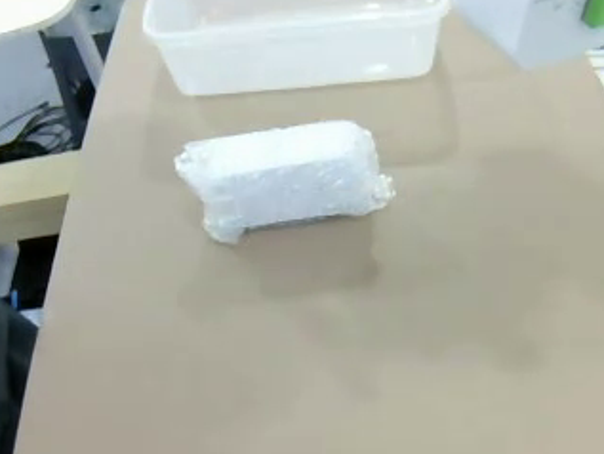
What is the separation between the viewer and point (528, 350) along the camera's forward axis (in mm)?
546

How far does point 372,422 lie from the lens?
521 mm

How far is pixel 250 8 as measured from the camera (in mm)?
885

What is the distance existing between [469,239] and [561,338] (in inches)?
4.97

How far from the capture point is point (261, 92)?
2.555 ft

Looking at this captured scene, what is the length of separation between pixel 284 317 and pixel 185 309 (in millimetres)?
90

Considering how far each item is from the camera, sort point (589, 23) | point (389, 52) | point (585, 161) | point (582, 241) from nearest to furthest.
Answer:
point (589, 23), point (582, 241), point (585, 161), point (389, 52)

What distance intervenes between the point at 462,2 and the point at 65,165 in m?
1.585

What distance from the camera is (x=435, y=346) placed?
55.8 cm

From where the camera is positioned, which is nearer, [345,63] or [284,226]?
[284,226]

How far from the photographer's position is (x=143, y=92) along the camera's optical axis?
0.808 metres

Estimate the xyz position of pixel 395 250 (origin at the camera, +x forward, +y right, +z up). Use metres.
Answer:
(0.622, 0.084, -0.021)

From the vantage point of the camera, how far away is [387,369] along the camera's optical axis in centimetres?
54.9

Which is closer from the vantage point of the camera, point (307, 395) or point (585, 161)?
point (307, 395)

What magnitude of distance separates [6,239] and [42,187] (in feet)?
0.613

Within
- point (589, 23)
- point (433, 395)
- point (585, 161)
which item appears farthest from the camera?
point (585, 161)

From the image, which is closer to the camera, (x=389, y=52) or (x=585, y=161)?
(x=585, y=161)

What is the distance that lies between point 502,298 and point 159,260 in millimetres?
315

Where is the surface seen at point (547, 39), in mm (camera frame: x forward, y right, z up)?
(291, 109, 86)

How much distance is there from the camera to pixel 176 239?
0.657m

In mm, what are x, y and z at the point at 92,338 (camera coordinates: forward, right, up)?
(595, -188, -97)

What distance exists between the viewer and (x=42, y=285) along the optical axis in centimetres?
168.8

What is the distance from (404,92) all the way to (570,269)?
0.278 metres
